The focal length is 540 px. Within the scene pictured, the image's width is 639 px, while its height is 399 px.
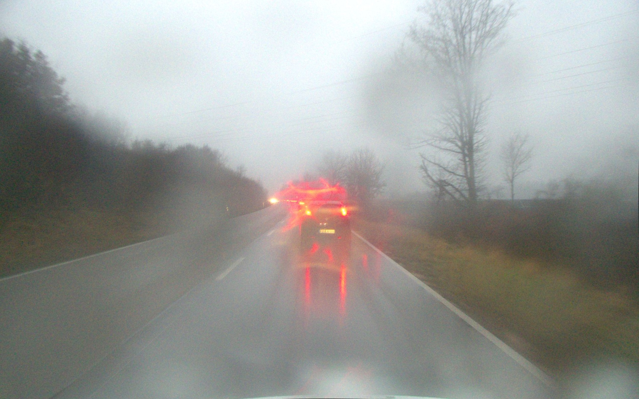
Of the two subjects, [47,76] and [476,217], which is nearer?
[47,76]

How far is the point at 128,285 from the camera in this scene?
9397 millimetres

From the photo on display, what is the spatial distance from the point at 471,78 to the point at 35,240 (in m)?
26.5

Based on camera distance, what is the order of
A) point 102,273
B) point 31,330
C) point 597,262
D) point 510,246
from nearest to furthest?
1. point 31,330
2. point 102,273
3. point 597,262
4. point 510,246

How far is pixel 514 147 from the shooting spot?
44.5 m

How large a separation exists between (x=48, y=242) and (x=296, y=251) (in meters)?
8.31

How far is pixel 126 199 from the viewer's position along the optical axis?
29.6 m

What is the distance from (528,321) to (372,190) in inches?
2342

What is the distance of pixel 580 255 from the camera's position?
42.9 feet

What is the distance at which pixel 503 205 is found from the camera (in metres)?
22.1

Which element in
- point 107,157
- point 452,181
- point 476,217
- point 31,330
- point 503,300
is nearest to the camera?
point 31,330

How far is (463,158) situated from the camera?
113 ft

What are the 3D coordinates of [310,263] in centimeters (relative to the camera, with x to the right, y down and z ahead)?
(-43, 196, 1644)

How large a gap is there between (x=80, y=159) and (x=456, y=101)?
69.8ft

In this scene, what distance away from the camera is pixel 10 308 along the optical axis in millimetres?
7499

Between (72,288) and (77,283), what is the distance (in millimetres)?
416

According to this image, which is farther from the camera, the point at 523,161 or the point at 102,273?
the point at 523,161

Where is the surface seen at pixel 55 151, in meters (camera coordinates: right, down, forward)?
(-10.63, -1.67, 21.22)

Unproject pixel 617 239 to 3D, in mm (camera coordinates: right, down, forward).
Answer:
(6457, 901, 11863)

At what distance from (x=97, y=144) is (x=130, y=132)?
14.9 ft

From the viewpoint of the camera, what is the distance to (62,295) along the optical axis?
8505mm

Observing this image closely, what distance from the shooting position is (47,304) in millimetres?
7826
